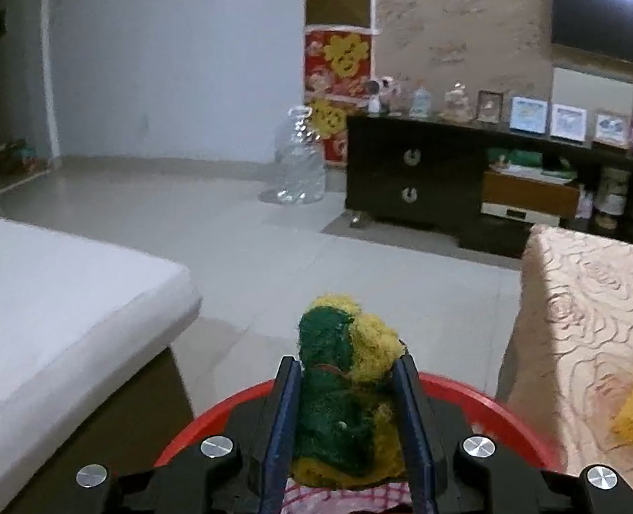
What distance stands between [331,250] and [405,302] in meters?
0.387

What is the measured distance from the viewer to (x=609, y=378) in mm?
302

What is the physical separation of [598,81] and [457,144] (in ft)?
2.488

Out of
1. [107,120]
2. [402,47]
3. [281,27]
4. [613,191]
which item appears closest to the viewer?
[613,191]

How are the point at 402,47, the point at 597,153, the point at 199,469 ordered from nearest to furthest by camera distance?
the point at 199,469 → the point at 597,153 → the point at 402,47

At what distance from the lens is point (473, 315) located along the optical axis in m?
1.093

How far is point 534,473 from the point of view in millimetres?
63

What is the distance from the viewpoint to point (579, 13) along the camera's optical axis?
1.149 m

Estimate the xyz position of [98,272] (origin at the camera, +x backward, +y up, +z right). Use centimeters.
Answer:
(-44.1, -1.6, -25.7)

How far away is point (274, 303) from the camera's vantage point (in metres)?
1.172

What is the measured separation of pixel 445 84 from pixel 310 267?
3.354ft

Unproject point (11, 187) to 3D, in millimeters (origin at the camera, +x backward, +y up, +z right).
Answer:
(-2694, 586, -2509)

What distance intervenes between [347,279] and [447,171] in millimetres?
525

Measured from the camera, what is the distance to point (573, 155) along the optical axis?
116.8 centimetres

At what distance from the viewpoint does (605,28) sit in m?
1.128

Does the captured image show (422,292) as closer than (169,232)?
Yes

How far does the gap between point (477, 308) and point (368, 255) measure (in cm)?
44.3

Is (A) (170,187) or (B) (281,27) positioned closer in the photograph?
(B) (281,27)

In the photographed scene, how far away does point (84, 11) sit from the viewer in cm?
230.9

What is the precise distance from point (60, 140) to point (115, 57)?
3.502 ft

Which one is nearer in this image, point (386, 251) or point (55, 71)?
point (386, 251)

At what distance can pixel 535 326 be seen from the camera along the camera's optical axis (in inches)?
17.93

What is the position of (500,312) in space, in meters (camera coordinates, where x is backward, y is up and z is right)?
(-1.097, -0.157, 0.525)
